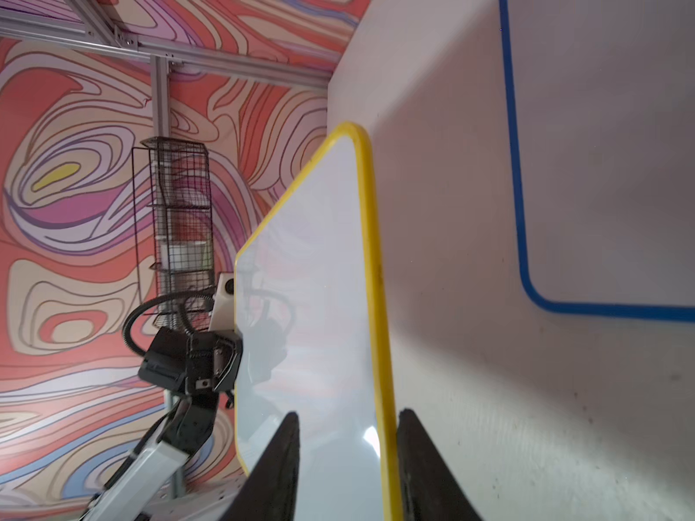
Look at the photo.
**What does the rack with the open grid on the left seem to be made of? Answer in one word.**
Metal

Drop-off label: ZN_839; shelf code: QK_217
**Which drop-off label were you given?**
The drop-off label is ZN_839.

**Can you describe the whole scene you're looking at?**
Two dark gripper fingers reach in from the bottom, near a white panel with a yellow rim on a pale surface, and part of a blue-rimmed panel is at the right. On the left are a black and white robotic arm, a wire rack and metal framing, in front of a colorful backdrop of swirling patterns.

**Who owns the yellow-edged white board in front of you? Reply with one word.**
Unknown

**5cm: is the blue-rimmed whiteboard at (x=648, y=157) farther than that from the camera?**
Yes.

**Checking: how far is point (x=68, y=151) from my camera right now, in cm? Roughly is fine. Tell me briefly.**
I'd estimate 63cm.

